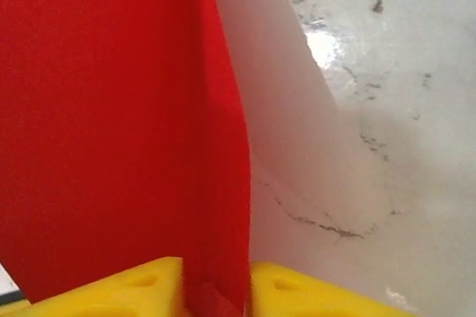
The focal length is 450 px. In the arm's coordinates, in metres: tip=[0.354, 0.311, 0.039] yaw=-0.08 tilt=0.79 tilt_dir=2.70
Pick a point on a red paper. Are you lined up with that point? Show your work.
Red paper: pixel (61, 88)
Spot straight below the gripper: (285, 242)
Offset right in the image ≈ -0.037 m
Offset up in the image ≈ 0.039 m
Image right, in the arm's axes = (cos(yaw), sin(yaw)) = (cos(-0.08), sin(-0.08)) = (0.997, -0.080)
Image up, in the arm's axes = (-sin(yaw), cos(yaw)) = (0.080, 0.997)
Move = offset right × image right + offset up × image up = -0.037 × (0.997, -0.080) + 0.039 × (0.080, 0.997) = (-0.034, 0.042) m
New position = tip + move = (0.354, 0.311) + (-0.034, 0.042) = (0.320, 0.353) m
Distance to move = √((-0.034)² + 0.042²) = 0.054 m
Lined up (within 0.02 m)? 0.054 ≥ 0.02, so no
